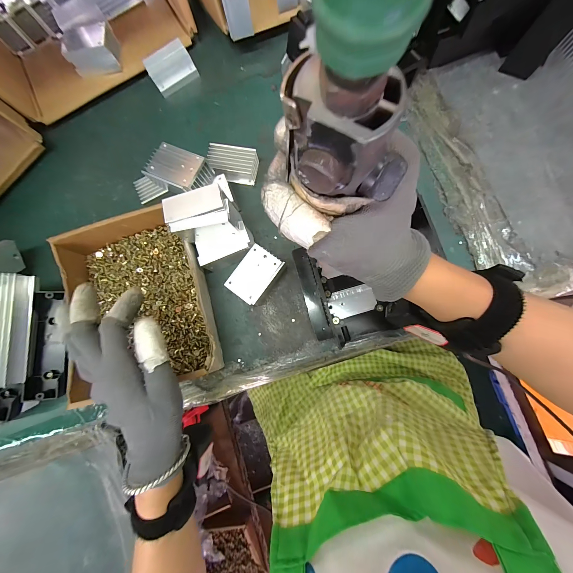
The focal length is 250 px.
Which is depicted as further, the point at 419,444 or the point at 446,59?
the point at 446,59

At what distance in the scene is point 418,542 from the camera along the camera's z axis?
0.16 m

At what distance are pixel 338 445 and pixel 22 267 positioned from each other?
0.47m

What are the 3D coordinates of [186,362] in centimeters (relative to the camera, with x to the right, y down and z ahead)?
(-12.5, 9.5, 31.8)

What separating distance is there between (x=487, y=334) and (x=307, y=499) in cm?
19.0

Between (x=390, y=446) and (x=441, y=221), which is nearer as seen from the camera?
(x=390, y=446)

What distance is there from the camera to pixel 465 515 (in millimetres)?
147

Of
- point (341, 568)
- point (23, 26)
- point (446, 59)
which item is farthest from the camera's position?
point (23, 26)

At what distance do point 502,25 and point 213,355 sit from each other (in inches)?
21.36

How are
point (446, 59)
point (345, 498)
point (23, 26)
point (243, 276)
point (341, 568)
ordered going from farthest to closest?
point (23, 26) → point (446, 59) → point (243, 276) → point (345, 498) → point (341, 568)

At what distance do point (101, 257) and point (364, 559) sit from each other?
0.43m

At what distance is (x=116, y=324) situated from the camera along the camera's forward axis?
0.721 feet

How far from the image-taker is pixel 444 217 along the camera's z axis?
336 millimetres

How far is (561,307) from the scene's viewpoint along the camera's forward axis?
0.17 meters

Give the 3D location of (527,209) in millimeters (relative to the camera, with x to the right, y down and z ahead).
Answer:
(313, -101, 331)

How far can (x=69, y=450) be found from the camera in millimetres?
341

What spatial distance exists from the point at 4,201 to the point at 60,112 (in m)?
0.16

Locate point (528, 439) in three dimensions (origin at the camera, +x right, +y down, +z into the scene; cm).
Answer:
(62.1, 39.2, 65.2)

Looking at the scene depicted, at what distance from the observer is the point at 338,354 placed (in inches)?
12.74

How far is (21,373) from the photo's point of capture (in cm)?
28.9

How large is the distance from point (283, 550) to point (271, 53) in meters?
0.57

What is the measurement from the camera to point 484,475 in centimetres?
18.8

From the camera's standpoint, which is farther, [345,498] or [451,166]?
[451,166]
